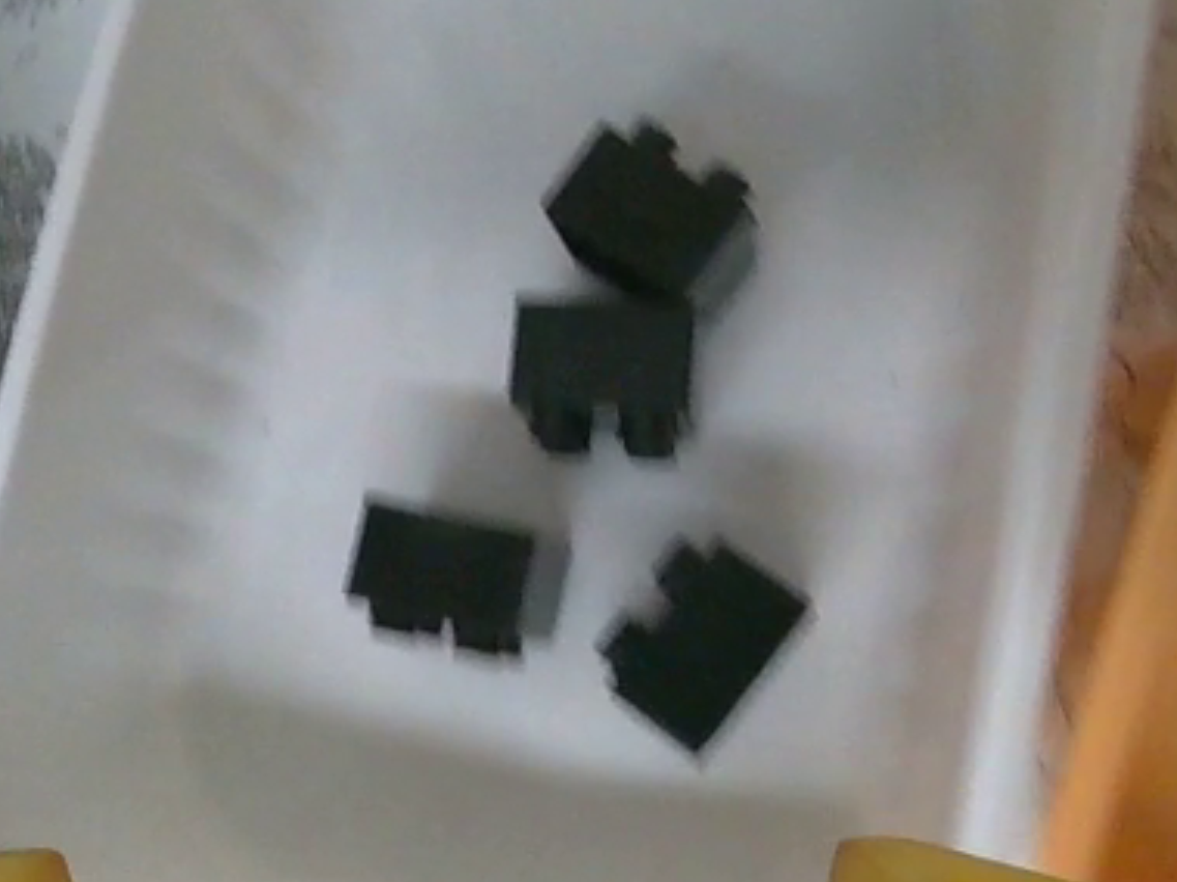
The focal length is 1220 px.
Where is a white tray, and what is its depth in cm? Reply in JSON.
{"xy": [57, 631], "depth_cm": 21.9}
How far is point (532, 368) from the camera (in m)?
0.213
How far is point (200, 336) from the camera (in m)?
0.246
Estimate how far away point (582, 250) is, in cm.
22.3
